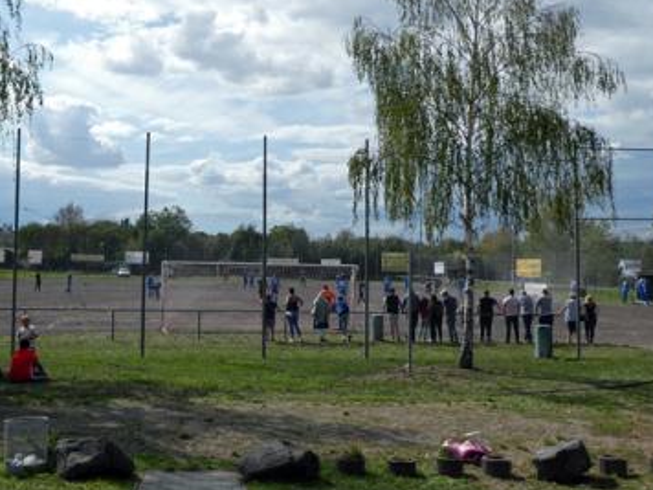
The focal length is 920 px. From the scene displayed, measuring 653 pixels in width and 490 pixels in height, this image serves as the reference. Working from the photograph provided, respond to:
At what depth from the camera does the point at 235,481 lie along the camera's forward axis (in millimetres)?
10316

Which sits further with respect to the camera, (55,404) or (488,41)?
(488,41)

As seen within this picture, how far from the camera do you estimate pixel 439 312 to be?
98.5 feet

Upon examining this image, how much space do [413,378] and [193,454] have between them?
363 inches

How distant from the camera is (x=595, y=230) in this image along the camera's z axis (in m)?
61.0

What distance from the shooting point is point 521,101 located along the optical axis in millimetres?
22249

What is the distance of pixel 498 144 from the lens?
72.8 ft

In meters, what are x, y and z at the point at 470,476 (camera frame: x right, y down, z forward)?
(1.69, 2.73, 11.17)

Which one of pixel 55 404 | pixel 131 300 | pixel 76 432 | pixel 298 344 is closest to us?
pixel 76 432

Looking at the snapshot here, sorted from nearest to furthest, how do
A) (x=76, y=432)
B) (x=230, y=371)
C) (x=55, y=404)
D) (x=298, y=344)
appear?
(x=76, y=432)
(x=55, y=404)
(x=230, y=371)
(x=298, y=344)

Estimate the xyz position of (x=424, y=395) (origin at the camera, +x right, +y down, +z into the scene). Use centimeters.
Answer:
(188, 290, 1811)

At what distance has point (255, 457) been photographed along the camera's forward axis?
10499mm

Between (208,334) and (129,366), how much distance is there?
9.39 m

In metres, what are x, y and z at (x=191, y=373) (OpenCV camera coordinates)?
(-2.92, 2.78, 19.88)

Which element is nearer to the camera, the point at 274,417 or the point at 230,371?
the point at 274,417

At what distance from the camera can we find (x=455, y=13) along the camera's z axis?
23.1 meters

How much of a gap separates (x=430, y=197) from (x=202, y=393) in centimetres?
811

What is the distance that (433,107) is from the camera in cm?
2242

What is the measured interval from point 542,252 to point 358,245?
44.4ft

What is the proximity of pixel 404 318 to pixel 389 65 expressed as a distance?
16.9m

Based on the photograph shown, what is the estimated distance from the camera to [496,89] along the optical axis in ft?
73.1

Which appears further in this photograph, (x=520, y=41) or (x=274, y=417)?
(x=520, y=41)

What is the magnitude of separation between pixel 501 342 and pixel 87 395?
18216mm
